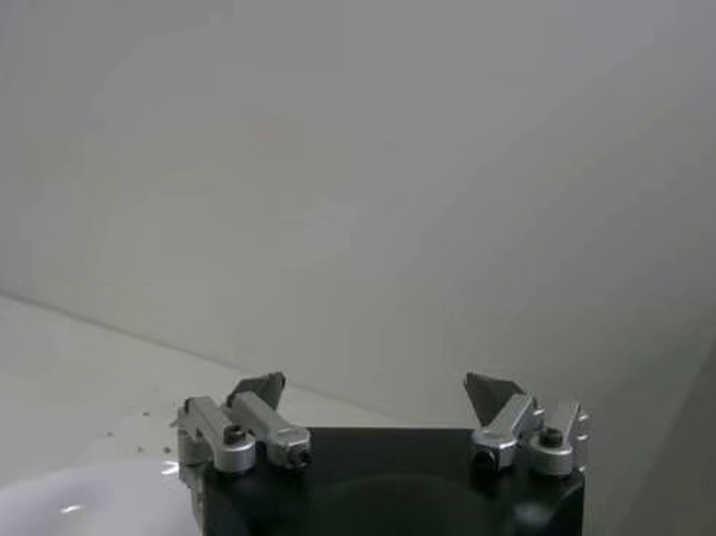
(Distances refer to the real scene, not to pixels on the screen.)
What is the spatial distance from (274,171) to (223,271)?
13.4 centimetres

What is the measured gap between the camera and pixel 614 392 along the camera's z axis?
0.56 m

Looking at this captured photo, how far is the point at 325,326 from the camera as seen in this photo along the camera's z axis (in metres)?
0.57

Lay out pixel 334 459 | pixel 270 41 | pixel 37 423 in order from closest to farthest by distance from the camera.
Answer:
pixel 334 459
pixel 37 423
pixel 270 41

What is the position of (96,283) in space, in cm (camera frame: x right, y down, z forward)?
(-32.0, 1.9, 57.9)

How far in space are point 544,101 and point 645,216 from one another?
0.17 metres

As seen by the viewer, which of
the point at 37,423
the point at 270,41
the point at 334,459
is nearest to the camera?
the point at 334,459

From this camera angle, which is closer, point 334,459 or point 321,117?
point 334,459

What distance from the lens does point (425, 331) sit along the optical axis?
22.18 inches

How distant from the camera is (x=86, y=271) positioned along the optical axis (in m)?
0.58

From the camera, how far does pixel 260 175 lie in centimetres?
55.0

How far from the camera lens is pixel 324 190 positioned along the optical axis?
0.55 meters

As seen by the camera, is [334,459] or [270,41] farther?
[270,41]

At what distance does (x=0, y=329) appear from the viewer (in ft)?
1.63

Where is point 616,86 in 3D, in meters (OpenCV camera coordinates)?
(0.275, -0.193, 0.508)

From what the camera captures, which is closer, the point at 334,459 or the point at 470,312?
the point at 334,459

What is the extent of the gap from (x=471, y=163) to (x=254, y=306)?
301 millimetres

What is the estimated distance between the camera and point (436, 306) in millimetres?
558

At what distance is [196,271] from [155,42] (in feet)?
0.87

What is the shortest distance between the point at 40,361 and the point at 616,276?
61.2cm

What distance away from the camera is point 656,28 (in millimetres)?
494

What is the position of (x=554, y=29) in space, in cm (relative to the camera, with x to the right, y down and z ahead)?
(20.8, -25.2, 50.4)

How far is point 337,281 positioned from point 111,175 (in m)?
0.30
